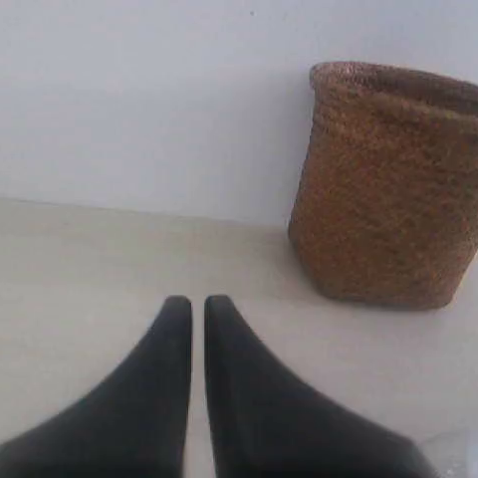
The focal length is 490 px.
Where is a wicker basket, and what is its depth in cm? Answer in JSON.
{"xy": [411, 173], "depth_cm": 45.7}
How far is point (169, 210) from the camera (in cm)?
69.8
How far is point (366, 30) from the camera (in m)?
0.574
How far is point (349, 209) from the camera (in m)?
0.513
